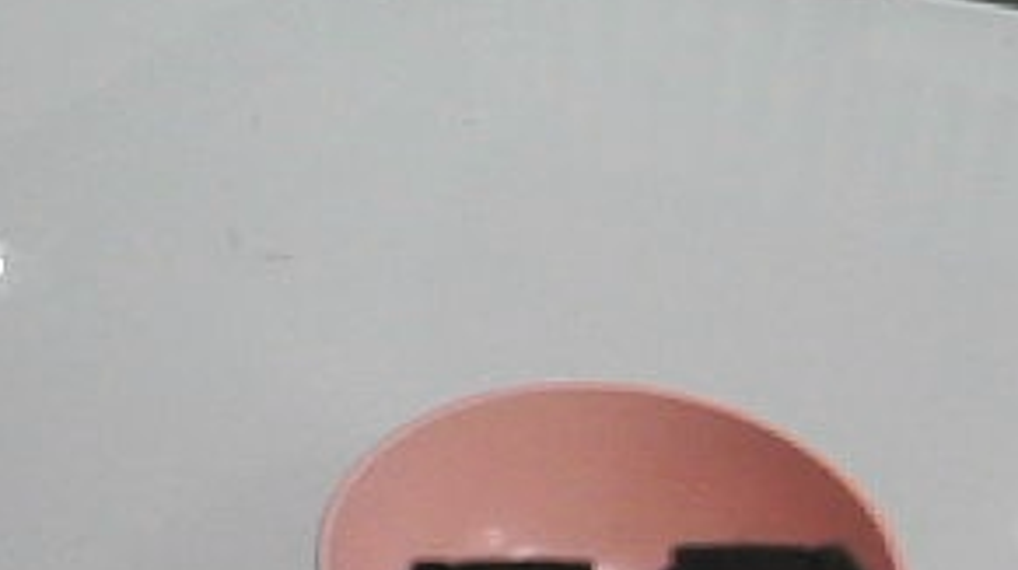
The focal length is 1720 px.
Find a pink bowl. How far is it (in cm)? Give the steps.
Location: (606, 473)
Opposite edges: (322, 534), (878, 520)
Size in the image = √((878 − 322)² + (534 − 520)²) = 556 px
Physical size ≈ 13.4 cm
Distance = focal length × physical size / size in the image = 1720 × 13.4 / 556 = 41.5 cm
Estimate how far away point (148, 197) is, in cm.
64.1
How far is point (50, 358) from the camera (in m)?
0.543
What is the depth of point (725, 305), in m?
0.607
